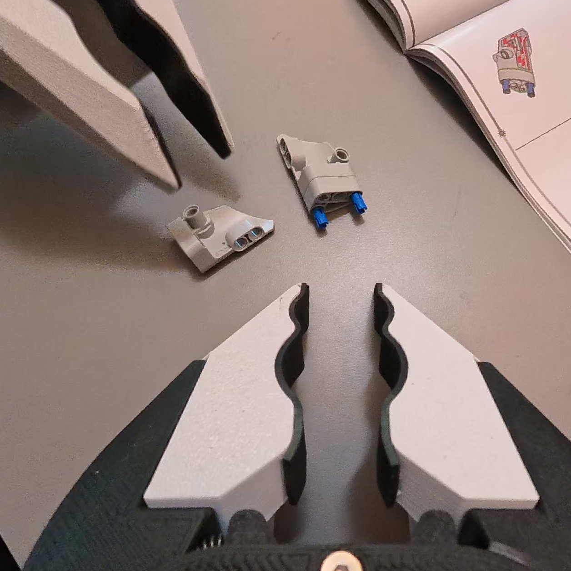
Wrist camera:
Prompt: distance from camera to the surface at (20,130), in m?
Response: 0.208

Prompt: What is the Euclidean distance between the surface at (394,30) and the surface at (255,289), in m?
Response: 0.156

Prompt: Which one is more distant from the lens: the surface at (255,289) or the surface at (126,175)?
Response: surface at (126,175)

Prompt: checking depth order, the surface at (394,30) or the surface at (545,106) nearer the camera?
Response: surface at (545,106)

